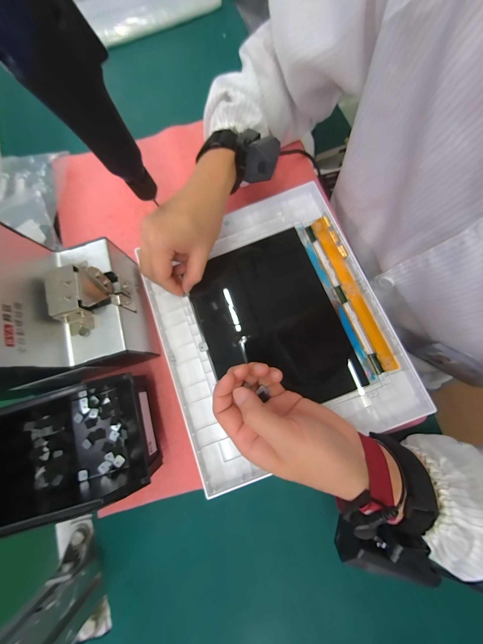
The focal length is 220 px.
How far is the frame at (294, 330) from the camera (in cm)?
26.7
